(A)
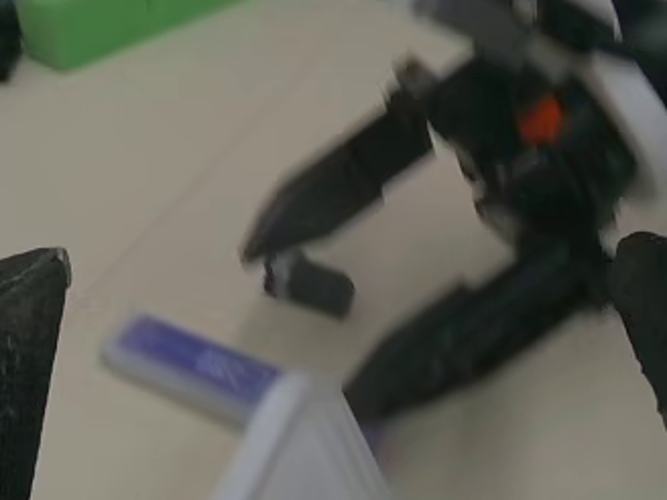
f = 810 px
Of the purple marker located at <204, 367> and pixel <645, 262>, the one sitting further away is the purple marker located at <204, 367>.
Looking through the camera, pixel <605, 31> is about 0.191 m away.
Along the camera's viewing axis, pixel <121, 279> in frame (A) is 0.356 m out.
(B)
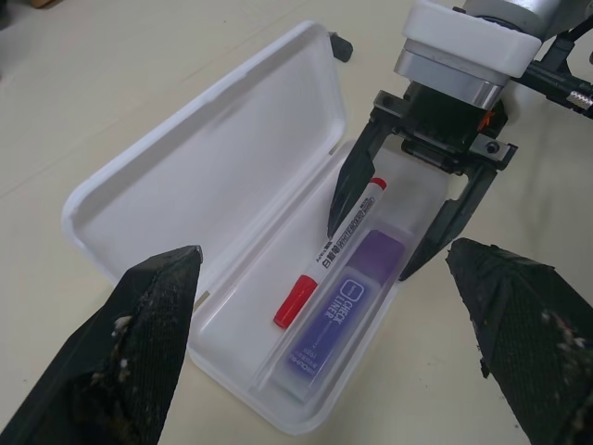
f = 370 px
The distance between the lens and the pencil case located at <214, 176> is 0.205 m.
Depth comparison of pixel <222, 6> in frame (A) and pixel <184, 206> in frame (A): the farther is pixel <222, 6> in frame (A).
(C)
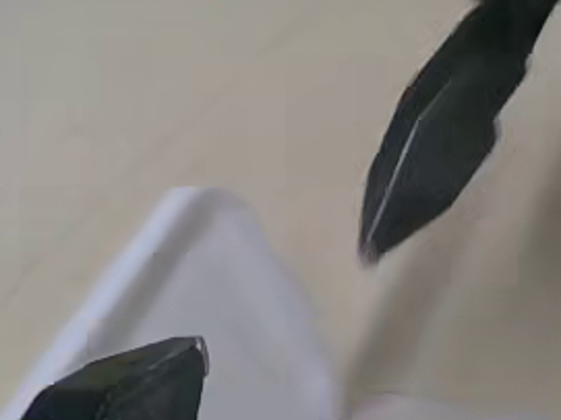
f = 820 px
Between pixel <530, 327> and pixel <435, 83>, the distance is 0.132 m.
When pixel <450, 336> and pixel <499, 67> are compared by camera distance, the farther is pixel <450, 336>.
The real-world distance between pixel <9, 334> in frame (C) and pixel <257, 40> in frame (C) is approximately 0.229 m.
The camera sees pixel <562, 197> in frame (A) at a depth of 0.211 m.
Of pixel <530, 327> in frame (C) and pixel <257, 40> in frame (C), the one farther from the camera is pixel <257, 40> in frame (C).
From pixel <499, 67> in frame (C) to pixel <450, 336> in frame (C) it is 0.123 m.
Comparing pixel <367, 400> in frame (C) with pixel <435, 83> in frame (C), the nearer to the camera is pixel <435, 83> in frame (C).
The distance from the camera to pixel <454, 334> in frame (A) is 0.209 m.
